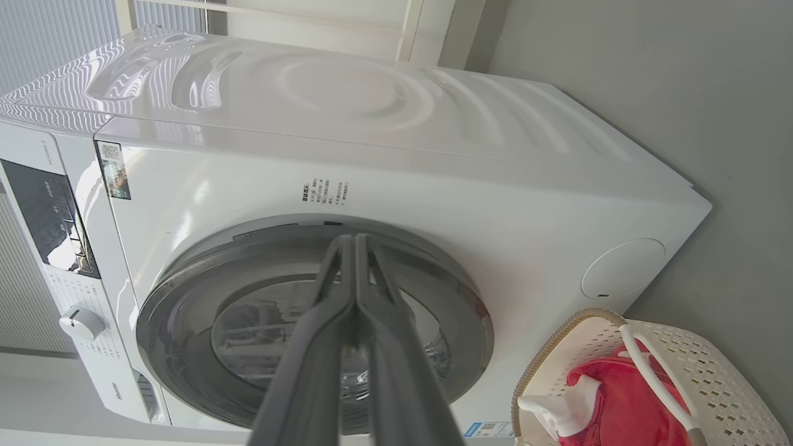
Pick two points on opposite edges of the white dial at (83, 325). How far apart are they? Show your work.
Real size ≈ 5.1 cm
Endpoints: (64, 312), (98, 335)
Size in the image = sqrt((98 - 64)^2 + (335 - 312)^2) = 41 px
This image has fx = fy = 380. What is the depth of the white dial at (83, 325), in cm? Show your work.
Distance = focal length * real size / size in the image = 380 * 5.1 / 41 = 47.3 cm
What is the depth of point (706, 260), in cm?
44.3
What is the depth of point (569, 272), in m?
0.468
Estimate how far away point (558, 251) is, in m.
0.446
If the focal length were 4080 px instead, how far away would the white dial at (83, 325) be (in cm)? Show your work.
Distance = focal length * real size / size in the image = 4080 * 5.1 / 41 = 507.5 cm
